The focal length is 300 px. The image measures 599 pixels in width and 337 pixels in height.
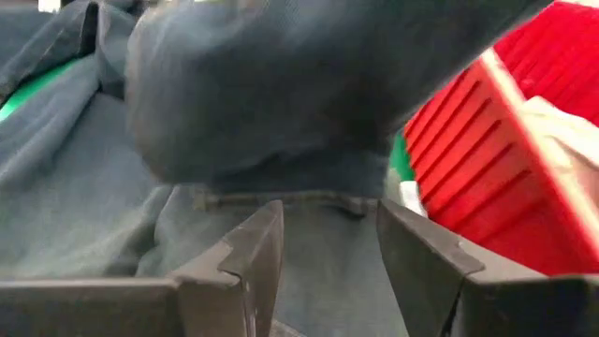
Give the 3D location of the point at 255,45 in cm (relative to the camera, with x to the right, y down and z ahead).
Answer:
(-1.6, -4.4, 10.7)

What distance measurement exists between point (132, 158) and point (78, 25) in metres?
0.226

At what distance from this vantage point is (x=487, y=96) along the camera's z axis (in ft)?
1.048

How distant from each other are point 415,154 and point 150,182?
38.0cm

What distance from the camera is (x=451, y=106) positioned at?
38.5 cm

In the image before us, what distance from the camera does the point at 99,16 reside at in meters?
0.429

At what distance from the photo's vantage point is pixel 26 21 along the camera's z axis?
443 mm

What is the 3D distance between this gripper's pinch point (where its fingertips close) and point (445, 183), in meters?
0.328

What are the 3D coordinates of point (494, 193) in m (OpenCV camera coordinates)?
(0.194, 0.024, 0.300)

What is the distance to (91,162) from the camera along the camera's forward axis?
363 millimetres

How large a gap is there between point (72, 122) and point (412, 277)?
0.454 meters

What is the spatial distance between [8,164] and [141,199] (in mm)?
151

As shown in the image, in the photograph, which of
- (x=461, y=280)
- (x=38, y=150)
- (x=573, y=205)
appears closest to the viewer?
(x=461, y=280)

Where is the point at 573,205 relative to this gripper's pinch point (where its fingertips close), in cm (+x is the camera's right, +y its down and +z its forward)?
(17.2, 0.6, 9.1)

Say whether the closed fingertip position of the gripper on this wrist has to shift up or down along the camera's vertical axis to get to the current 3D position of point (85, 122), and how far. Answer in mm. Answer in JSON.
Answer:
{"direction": "up", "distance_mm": 80}

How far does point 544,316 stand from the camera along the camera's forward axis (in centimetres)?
4.3

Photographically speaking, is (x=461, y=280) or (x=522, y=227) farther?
(x=522, y=227)

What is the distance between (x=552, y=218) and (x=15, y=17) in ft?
2.289

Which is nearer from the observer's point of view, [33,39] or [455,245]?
[455,245]

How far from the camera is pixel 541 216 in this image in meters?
0.244

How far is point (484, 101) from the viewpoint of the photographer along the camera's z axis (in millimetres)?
324

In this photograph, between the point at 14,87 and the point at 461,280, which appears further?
the point at 14,87

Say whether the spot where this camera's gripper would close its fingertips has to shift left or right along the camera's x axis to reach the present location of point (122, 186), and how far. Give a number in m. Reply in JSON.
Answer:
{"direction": "left", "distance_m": 0.216}

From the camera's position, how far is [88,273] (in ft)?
0.861

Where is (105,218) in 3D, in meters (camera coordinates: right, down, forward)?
(-0.208, 0.053, 0.322)

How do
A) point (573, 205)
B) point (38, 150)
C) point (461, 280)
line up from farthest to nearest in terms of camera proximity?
point (38, 150)
point (573, 205)
point (461, 280)

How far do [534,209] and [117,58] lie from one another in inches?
20.28
